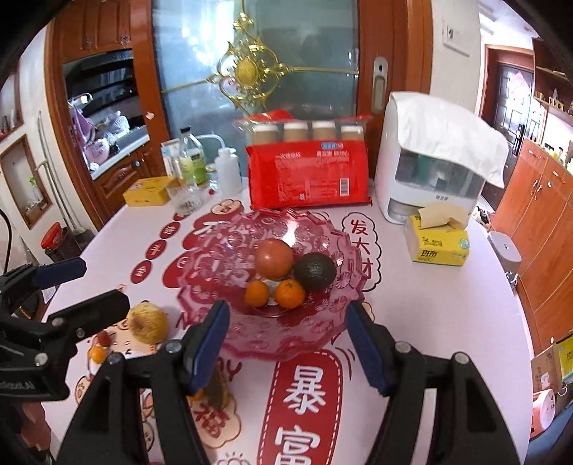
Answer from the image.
[INFO] distant one of point (272, 310), point (189, 78): point (189, 78)
[INFO] point (380, 255) depth (mm): 406
[INFO] point (348, 137) observed depth (mm): 432
